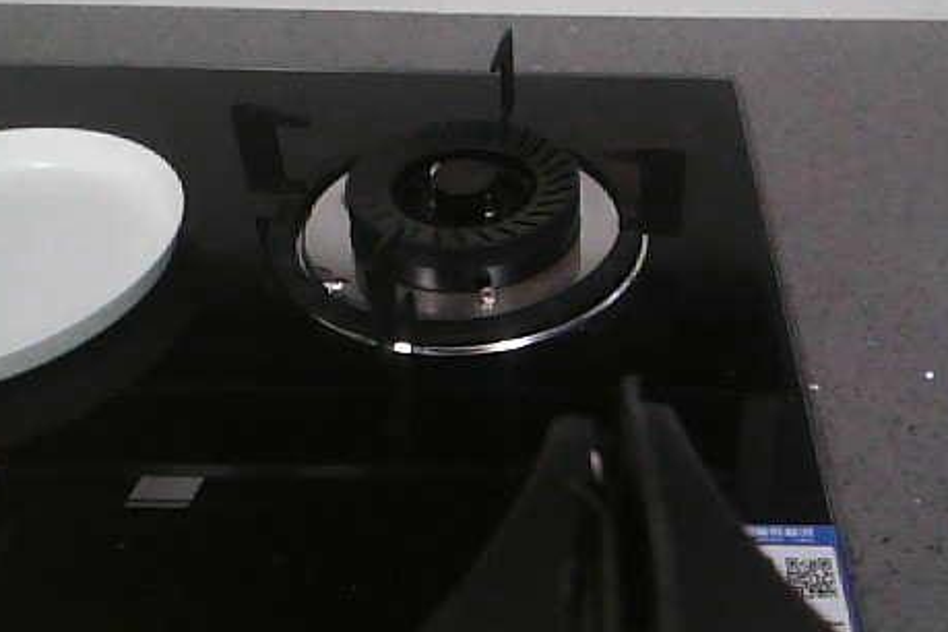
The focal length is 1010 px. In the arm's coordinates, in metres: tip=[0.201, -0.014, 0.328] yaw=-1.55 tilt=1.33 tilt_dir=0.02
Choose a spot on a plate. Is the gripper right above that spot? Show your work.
Plate: pixel (36, 244)
Where the gripper would land: below the image
Offset right in the image ≈ -0.267 m
Offset up in the image ≈ 0.307 m
Image right, in the arm's axes = (cos(yaw), sin(yaw)) = (cos(-1.55), sin(-1.55)) = (0.021, -1.000)
Image up, in the arm's axes = (-sin(yaw), cos(yaw)) = (1.000, 0.021)
Move = offset right · image right + offset up · image up = -0.267 · (0.021, -1.000) + 0.307 · (1.000, 0.021) = (0.301, 0.273) m
Goal = tip + move = (0.201, -0.014) + (0.301, 0.273) = (0.502, 0.259) m
Distance to move = √(0.301² + 0.273²) = 0.406 m
Lined up (within 0.02 m)? 0.406 ≥ 0.02, so no
